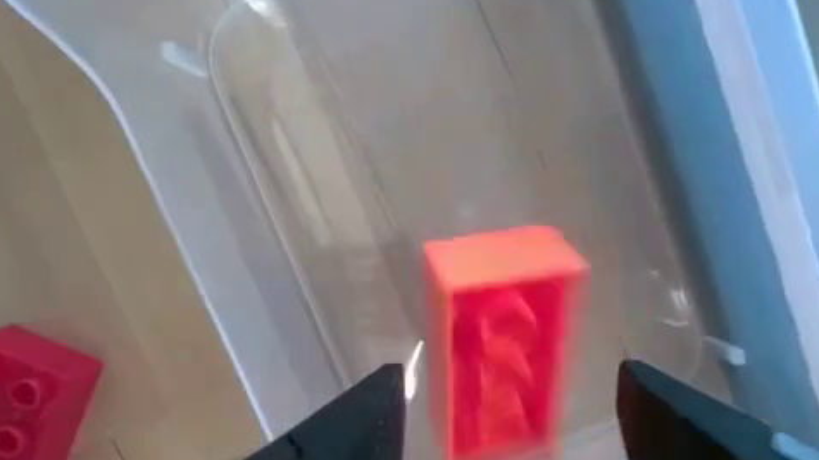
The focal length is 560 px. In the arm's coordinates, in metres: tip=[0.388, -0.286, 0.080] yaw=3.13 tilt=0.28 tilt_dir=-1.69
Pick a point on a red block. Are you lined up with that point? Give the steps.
Red block: at (18, 393)
Going straight down, the gripper lands at: (503, 353)
Error right in the image ≈ -0.143 m
Error up in the image ≈ -0.018 m
Image right, in the arm's axes = (cos(yaw), sin(yaw)) = (cos(3.13), sin(3.13)) = (-1.000, 0.012)
Image up, in the arm's axes = (-sin(yaw), cos(yaw)) = (-0.012, -1.000)
Move = error right × image right + error up × image up = -0.143 × (-1.000, 0.012) + (-0.018) × (-0.012, -1.000) = (0.143, 0.016) m
New position = tip + move = (0.388, -0.286) + (0.143, 0.016) = (0.531, -0.270) m
Distance to move = √(0.143² + 0.016²) = 0.144 m
Lined up (within 0.02 m)? 0.144 ≥ 0.02, so no
